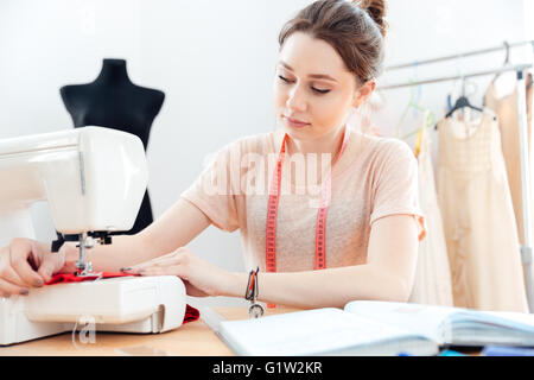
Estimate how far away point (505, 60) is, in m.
2.09
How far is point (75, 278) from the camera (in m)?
0.75
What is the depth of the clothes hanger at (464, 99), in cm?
218.2
